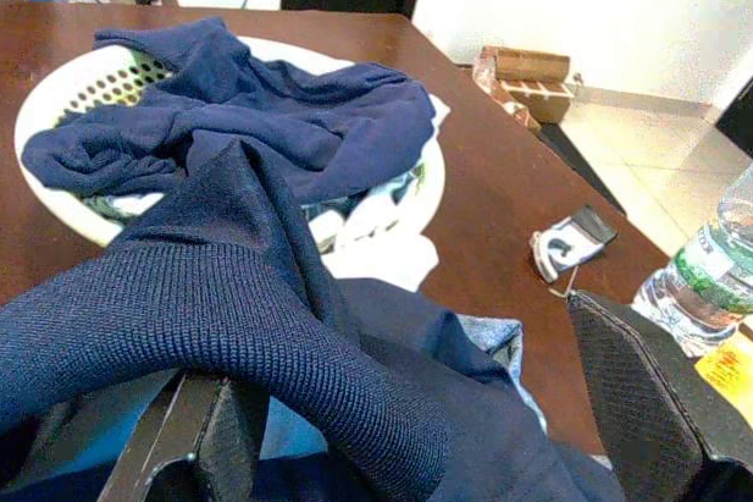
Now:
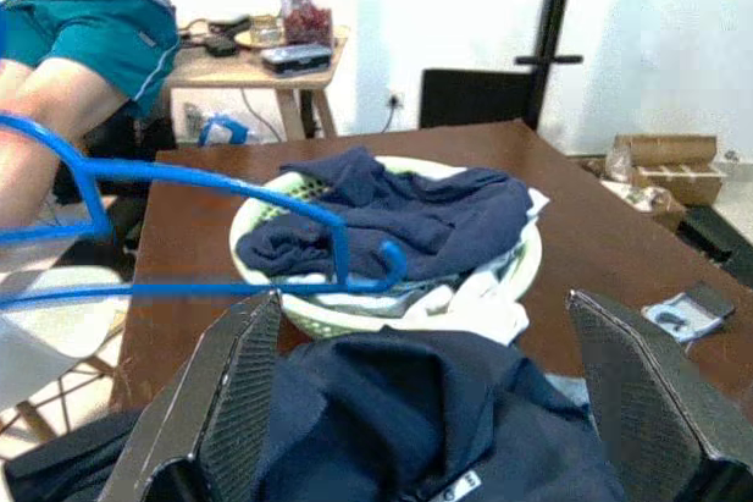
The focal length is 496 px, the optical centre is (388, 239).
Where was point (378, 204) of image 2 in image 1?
[242, 100]
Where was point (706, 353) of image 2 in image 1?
[588, 279]
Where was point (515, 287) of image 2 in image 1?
[418, 215]
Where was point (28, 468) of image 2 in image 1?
out of view
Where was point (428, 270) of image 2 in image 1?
[313, 192]
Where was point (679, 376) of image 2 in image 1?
on the gripper
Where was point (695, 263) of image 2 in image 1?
[578, 186]
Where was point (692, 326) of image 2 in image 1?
[577, 252]
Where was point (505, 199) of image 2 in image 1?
[404, 106]
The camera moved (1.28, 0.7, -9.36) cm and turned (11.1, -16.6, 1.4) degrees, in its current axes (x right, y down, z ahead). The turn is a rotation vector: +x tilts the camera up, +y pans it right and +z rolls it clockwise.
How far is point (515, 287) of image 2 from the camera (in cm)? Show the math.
Match in image 1: (418, 215)
Lens distortion: small
Corrected for the turn = (418, 215) rotated by (-11.1, 16.6, -1.4) degrees = (571, 311)
Parallax in x = 571 − 515 = 56 px
Pixels from centre = 571 − 388 = 183 px
Depth = (focal length × move right − pixels from centre × move ahead) / parallax = (496 × 1.28 − 183 × (-9.36)) / 56 = (634.88 − (-1712.88)) / 56 = 2347.76 / 56 = 41.9 cm
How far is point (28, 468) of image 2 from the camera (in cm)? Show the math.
Match in image 1: out of view, so can't triangulate
Estimated depth ≈ 29.9 cm
